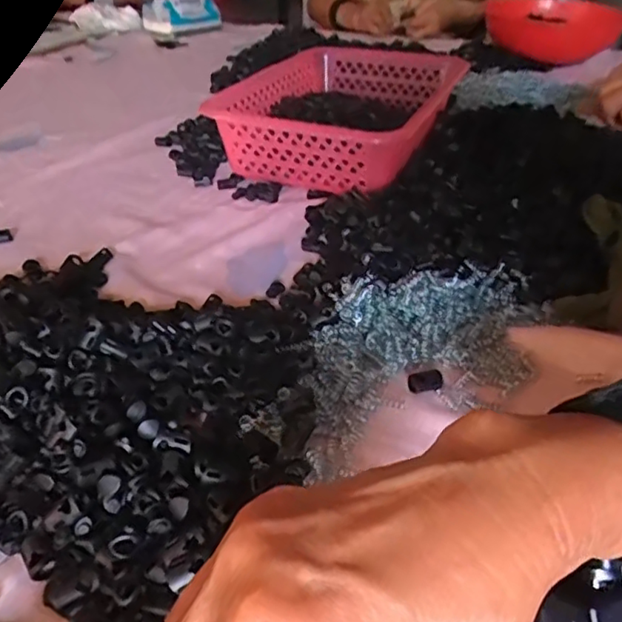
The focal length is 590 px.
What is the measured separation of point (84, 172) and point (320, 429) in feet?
1.477

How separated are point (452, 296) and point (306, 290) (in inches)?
4.20

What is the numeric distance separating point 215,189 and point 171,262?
137 mm

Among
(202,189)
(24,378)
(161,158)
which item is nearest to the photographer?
(24,378)

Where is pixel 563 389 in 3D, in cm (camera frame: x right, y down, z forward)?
(15.9, 5.0, 37.2)

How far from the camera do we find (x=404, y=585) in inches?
5.99

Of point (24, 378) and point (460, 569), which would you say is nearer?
point (460, 569)

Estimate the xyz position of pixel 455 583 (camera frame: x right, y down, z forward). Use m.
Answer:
(0.038, 0.072, 0.155)

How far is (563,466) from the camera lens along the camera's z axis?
0.182 m

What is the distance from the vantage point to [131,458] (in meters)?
0.301

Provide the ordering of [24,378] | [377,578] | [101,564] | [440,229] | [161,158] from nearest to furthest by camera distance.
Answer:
[377,578]
[101,564]
[24,378]
[440,229]
[161,158]

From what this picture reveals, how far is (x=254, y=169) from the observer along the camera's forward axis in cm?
59.0

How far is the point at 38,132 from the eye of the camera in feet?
2.334

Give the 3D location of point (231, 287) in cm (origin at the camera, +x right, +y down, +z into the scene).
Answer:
(-6.2, -1.8, 46.1)

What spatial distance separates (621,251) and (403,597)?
13.52 inches

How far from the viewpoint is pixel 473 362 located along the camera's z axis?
15.19 inches

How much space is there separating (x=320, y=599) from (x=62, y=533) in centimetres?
18.0

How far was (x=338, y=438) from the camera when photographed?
0.332m

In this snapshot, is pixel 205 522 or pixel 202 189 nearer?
pixel 205 522

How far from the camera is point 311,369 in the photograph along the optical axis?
14.18 inches

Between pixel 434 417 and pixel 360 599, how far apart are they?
21.0 centimetres

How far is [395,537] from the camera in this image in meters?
0.162

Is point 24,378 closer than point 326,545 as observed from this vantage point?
No
